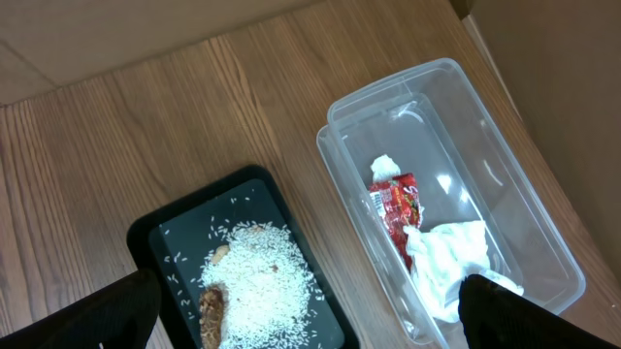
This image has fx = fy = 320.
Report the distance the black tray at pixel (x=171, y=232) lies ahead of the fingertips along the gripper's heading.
~10.2 in
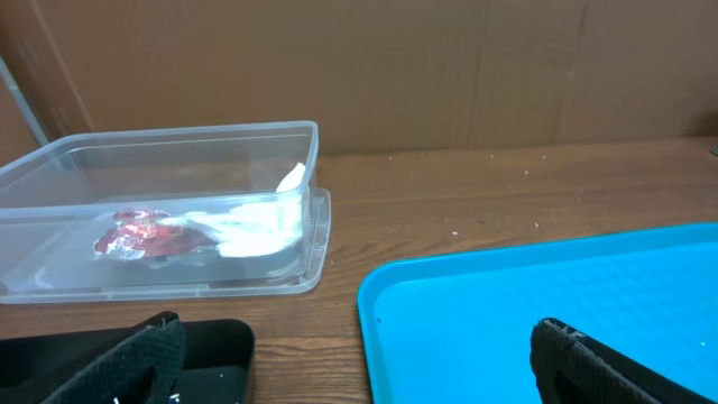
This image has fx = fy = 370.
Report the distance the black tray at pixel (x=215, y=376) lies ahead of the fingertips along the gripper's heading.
~4.4 in
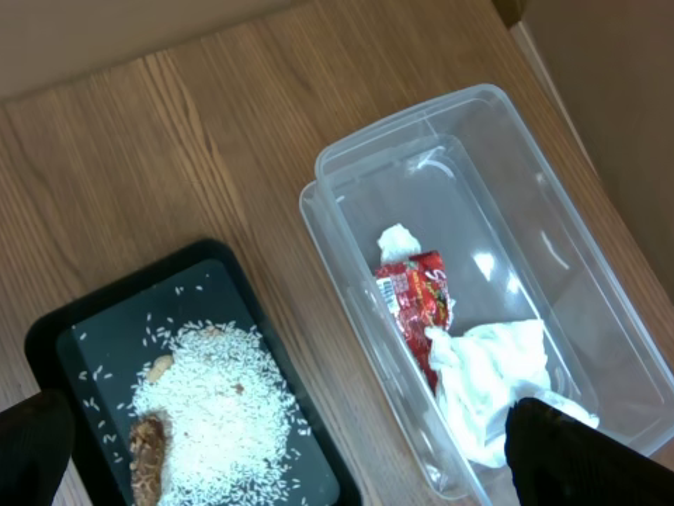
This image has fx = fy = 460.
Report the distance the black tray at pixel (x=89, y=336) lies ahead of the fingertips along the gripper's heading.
~10.2 in
